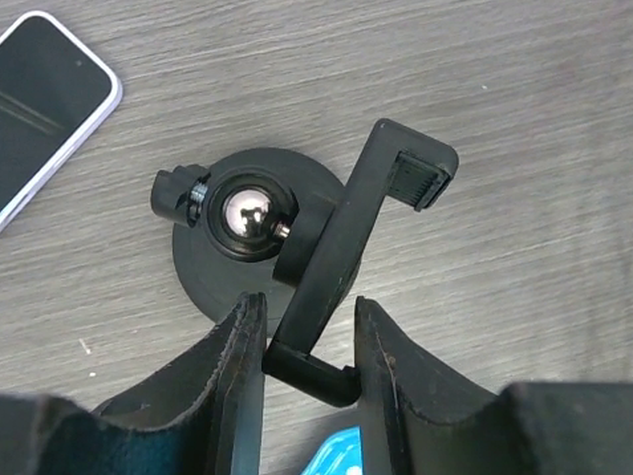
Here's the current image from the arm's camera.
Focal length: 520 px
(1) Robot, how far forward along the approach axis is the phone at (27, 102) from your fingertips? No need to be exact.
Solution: Around 179 millimetres
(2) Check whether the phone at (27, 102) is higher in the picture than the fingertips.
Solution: Yes
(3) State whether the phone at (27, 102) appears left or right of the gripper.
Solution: Left
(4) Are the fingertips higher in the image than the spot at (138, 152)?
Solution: No
